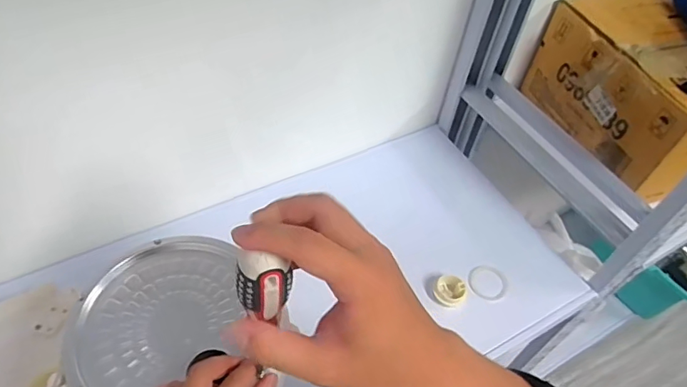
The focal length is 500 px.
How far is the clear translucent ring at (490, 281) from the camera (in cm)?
74.6
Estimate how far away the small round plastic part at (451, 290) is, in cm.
71.5
